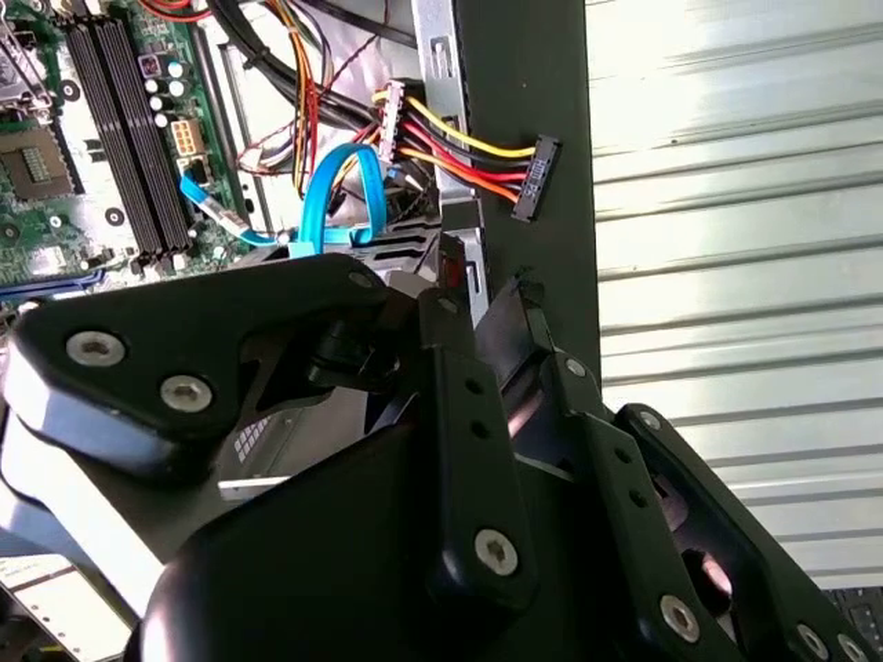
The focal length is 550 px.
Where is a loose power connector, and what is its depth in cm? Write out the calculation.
Pixel: (534, 167)
Opposite edges: (523, 219), (550, 138)
Apparent size = √((550 - 523)² + (219 - 138)²) = 85 px
True size ≈ 2.4 cm
Depth = focal length × true size / apparent size = 550 × 2.4 / 85 = 15.5 cm
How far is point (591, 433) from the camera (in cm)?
9.7
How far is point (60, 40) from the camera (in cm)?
30.9
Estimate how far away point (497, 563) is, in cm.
6.3
